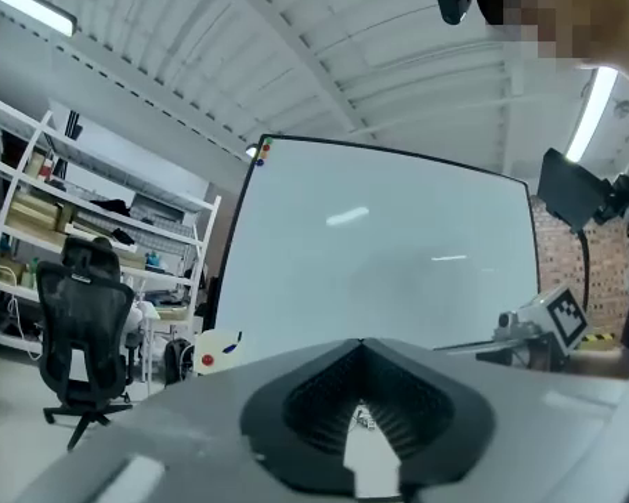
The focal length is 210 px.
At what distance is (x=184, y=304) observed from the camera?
2.11m

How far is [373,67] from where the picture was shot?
1.23 m

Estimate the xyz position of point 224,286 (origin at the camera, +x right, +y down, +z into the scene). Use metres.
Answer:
(-0.283, 0.112, 0.648)

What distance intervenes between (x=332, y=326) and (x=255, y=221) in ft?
1.34

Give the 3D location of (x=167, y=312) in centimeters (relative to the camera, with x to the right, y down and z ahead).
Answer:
(-144.6, 61.6, 188.4)

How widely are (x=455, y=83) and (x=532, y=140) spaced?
1.15 metres

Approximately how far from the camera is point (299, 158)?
0.71 m

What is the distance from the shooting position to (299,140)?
2.387ft

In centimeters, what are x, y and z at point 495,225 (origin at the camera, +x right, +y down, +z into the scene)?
(66.2, -8.3, 59.0)

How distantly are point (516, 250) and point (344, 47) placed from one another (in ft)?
5.65

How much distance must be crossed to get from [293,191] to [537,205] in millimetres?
2682

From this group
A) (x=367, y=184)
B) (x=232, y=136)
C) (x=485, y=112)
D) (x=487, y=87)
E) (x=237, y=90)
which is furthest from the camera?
(x=232, y=136)

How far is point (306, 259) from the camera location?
644mm

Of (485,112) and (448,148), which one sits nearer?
(485,112)

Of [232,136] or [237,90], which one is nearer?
[237,90]

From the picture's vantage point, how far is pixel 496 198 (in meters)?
0.60

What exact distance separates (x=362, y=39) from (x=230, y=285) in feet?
5.71

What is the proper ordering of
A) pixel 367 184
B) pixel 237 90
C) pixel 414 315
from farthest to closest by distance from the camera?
pixel 237 90
pixel 367 184
pixel 414 315

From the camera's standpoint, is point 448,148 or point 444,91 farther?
point 448,148

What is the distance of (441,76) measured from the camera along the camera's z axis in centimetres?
111.7

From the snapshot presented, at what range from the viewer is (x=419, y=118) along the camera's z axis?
1.47 m

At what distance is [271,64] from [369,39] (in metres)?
0.83

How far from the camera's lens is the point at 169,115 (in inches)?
83.69
